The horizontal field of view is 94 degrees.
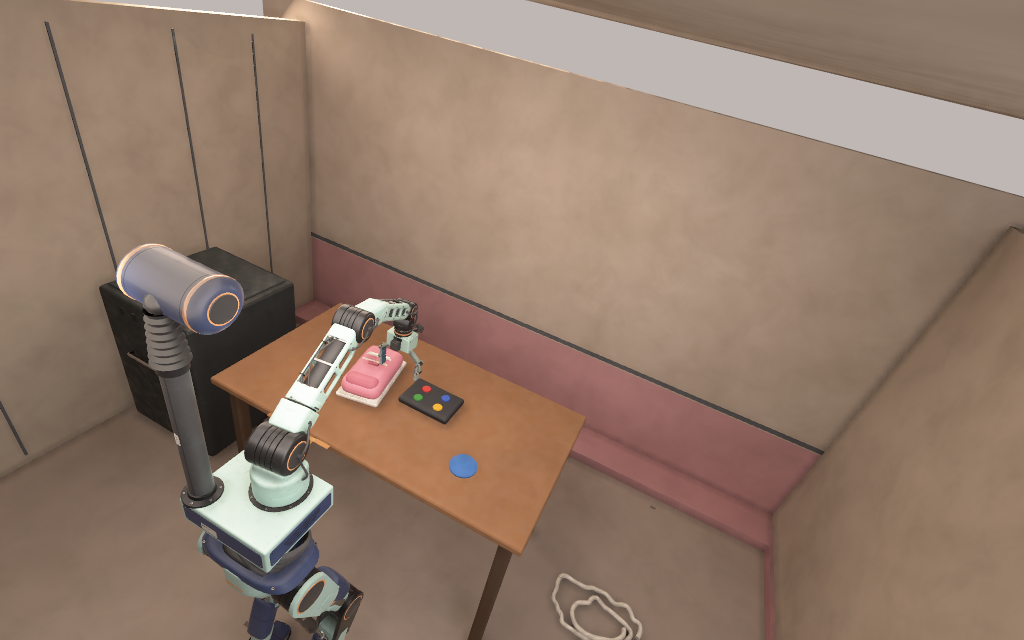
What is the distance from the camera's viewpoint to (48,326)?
205.0 cm

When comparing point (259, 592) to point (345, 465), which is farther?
point (345, 465)

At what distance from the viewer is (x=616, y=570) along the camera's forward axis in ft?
7.656

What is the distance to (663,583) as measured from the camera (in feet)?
7.634

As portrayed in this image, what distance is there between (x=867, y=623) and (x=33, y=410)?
11.244ft

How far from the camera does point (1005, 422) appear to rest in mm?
1422

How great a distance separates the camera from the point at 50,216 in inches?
75.02

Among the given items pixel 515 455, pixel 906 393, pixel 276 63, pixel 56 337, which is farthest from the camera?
pixel 276 63

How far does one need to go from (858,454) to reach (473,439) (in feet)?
5.639

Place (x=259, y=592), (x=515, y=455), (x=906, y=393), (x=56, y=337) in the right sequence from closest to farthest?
(x=259, y=592), (x=515, y=455), (x=906, y=393), (x=56, y=337)

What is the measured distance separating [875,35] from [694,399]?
8.483 ft

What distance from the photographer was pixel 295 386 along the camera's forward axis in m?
1.171

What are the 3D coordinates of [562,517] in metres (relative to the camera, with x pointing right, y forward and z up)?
(0.265, 2.519, -1.038)

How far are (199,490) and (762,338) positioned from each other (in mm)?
2310

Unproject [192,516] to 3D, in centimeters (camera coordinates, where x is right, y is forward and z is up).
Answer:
(-76.8, 115.2, -47.2)

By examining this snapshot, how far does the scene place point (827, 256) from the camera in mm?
2059

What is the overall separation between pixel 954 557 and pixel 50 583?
3095mm

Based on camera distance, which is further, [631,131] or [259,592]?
[631,131]

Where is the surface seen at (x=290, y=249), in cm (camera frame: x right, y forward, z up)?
(-146.1, 316.0, 46.5)

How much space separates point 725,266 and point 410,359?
1.515 m

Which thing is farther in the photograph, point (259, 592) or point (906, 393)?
point (906, 393)

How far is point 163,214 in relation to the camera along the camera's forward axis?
2.310 meters

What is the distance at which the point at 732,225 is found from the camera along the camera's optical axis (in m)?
2.161
